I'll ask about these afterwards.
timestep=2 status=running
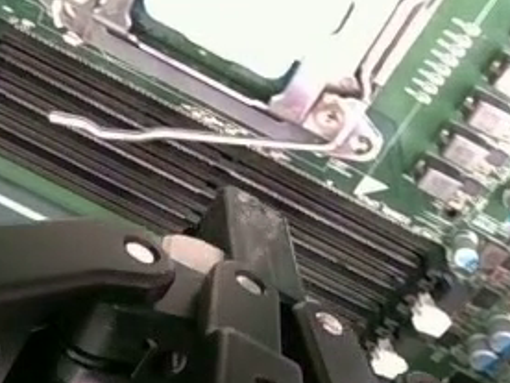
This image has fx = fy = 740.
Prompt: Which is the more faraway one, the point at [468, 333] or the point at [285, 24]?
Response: point at [468, 333]

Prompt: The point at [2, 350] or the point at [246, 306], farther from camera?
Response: point at [246, 306]

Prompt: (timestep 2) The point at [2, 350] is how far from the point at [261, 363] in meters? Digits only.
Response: 0.035

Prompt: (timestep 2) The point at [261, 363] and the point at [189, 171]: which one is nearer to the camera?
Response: point at [261, 363]

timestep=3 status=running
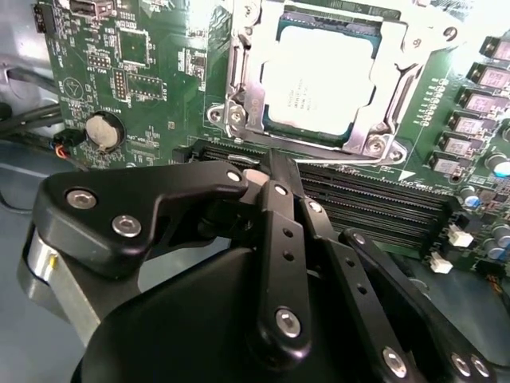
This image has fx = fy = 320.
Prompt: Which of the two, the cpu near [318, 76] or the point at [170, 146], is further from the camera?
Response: point at [170, 146]

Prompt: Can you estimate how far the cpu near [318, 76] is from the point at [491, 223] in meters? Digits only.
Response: 0.123

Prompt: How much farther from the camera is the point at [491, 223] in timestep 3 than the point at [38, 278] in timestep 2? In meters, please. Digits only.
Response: 0.073

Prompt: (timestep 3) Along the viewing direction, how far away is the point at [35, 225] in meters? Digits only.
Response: 0.075

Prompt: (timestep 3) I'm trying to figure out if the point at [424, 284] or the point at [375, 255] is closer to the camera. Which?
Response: point at [375, 255]

